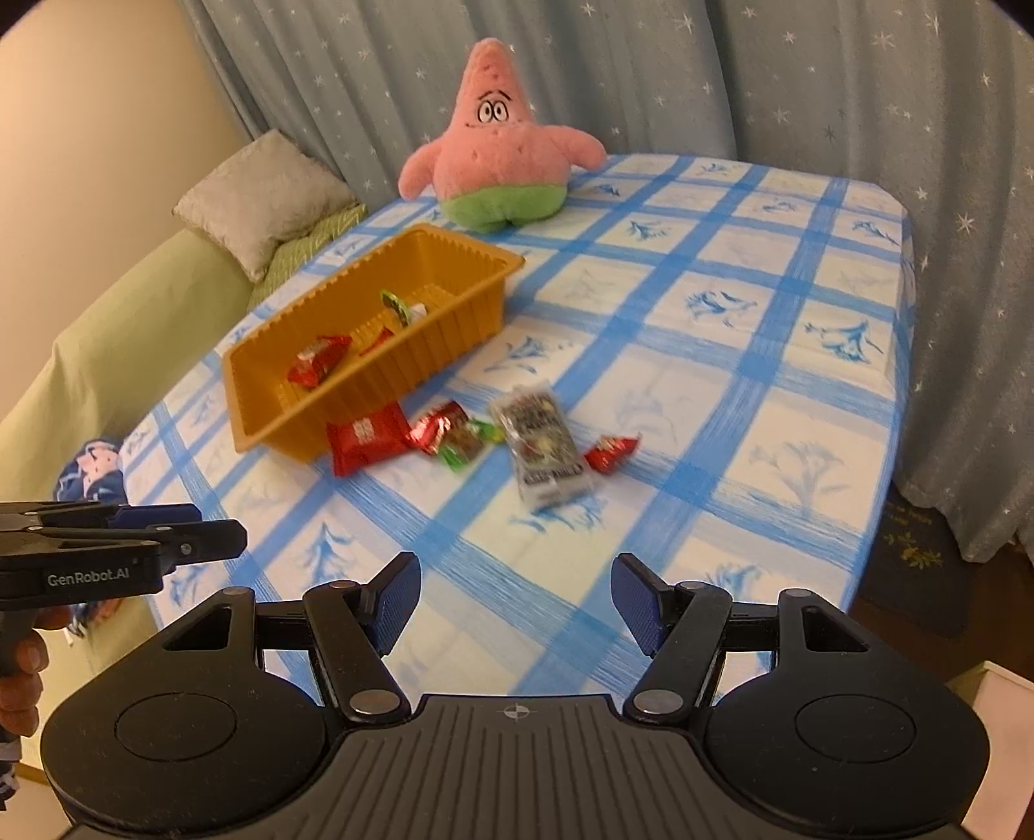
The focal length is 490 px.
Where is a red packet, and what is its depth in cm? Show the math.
Position in the image: (375, 439)
Opposite edges: (331, 451), (409, 426)
Span in the image = sqrt((409 - 331)**2 + (451 - 426)**2) = 82 px
Physical span ~ 6.3 cm
Depth = focal length * physical span / span in the image = 490 * 6.3 / 82 = 37.6 cm
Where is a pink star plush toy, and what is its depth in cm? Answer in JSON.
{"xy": [497, 167], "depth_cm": 47.5}
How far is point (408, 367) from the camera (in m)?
0.383
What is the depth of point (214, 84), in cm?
108.5
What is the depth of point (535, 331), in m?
0.412
